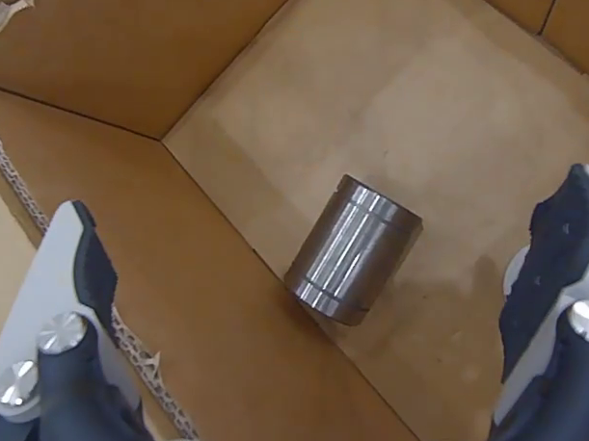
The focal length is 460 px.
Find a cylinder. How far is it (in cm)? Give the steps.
Position in the image: (364, 235)
Edges: (317, 311), (386, 196)
Size in the image = sqrt((386 - 317)^2 + (311 - 196)^2) = 134 px
Actual size ≈ 6.6 cm
Depth = focal length * actual size / size in the image = 460 * 6.6 / 134 = 22.7 cm
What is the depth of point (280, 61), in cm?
31.7
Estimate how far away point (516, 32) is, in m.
0.28
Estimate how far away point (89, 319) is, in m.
0.09
